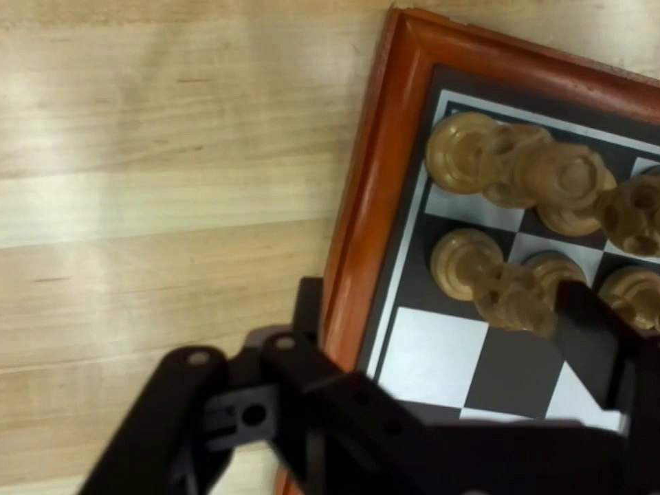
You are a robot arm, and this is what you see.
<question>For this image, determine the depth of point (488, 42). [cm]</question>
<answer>The camera is separated from point (488, 42) by 18.9 cm.</answer>
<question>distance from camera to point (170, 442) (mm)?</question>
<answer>The camera sees point (170, 442) at a depth of 87 mm.</answer>
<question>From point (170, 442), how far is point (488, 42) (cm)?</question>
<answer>distance from point (170, 442) to point (488, 42) is roughly 17.4 cm</answer>
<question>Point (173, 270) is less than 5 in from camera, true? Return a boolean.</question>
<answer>False</answer>
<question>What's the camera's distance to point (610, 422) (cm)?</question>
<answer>Along the camera's viewing axis, point (610, 422) is 22.4 cm out.</answer>
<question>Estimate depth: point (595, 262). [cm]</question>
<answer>The z-distance from the camera to point (595, 262) is 20.5 cm.</answer>
